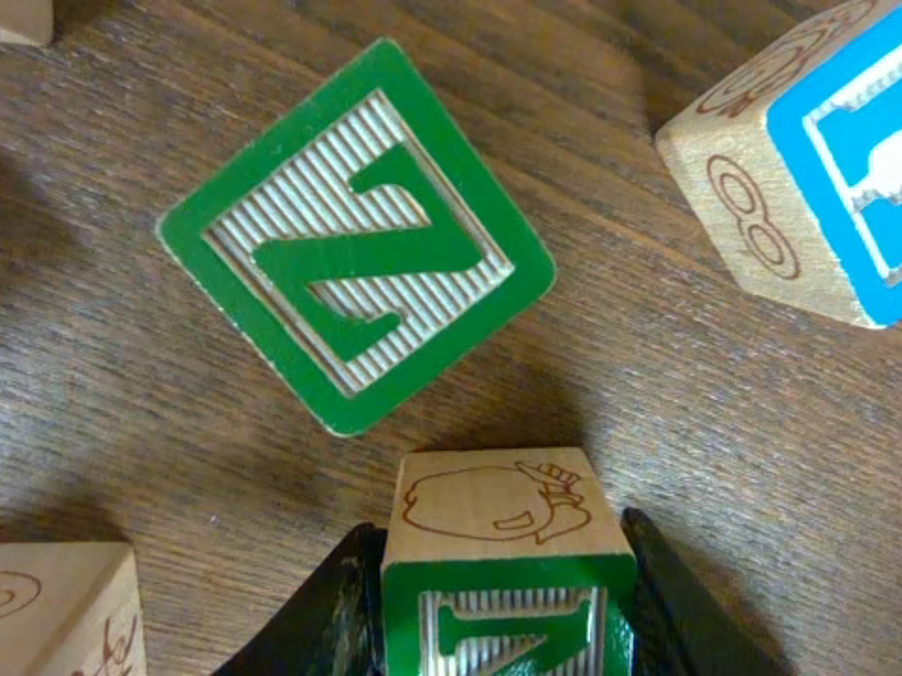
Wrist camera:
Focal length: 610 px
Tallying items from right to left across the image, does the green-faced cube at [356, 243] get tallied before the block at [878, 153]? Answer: No
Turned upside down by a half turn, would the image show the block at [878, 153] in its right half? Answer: No
